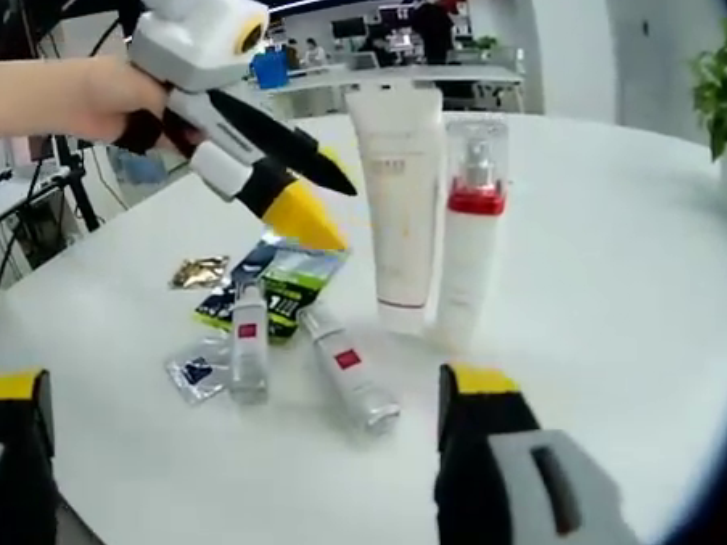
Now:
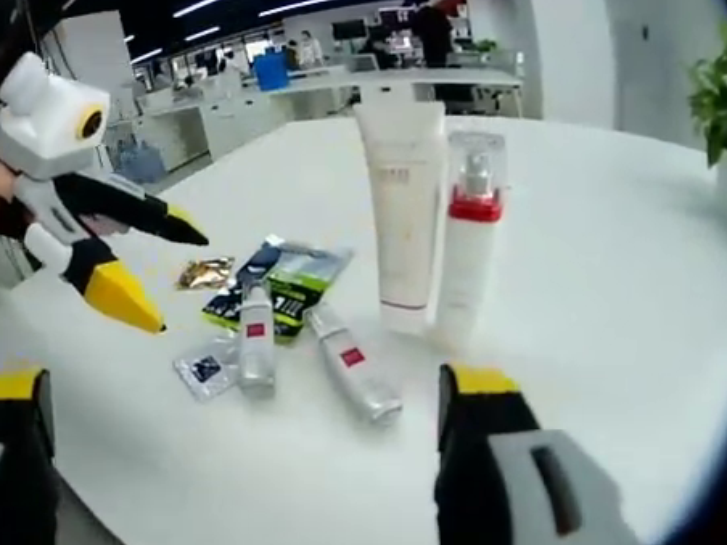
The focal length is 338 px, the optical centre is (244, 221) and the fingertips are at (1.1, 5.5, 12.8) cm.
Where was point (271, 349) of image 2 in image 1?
[264, 351]
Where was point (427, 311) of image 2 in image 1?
[426, 309]
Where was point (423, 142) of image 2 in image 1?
[420, 131]
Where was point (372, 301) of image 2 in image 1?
[369, 300]
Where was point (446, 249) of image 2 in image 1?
[446, 245]
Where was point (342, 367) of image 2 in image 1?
[336, 369]
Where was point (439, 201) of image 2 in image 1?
[438, 194]
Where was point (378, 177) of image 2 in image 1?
[373, 170]
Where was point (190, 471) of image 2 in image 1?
[179, 477]
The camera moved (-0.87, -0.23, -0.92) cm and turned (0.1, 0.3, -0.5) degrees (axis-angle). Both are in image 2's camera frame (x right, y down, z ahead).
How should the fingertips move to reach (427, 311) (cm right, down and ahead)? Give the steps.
Match in image 1: (426, 309)
Lens distortion: too large to triangulate
Depth by eye ≈ 24.0 cm
Right of the camera ≈ 14.9 cm
Down from the camera ≈ 7.3 cm
From the fingertips = (right, down, depth) − fingertips = (14.9, 7.3, 24.0) − (1.1, 5.5, 12.8) = (13.8, 1.8, 11.2) cm
Between the fingers? no
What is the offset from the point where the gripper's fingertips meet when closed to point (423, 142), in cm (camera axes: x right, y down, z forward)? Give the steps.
Match in image 1: (420, 131)
Lens distortion: too large to triangulate
Depth by eye ≈ 18.4 cm
Right of the camera ≈ 11.1 cm
Down from the camera ≈ -4.9 cm
From the fingertips = (right, down, depth) − fingertips = (11.1, -4.9, 18.4) − (1.1, 5.5, 12.8) = (10.0, -10.4, 5.6) cm
Between the fingers? no
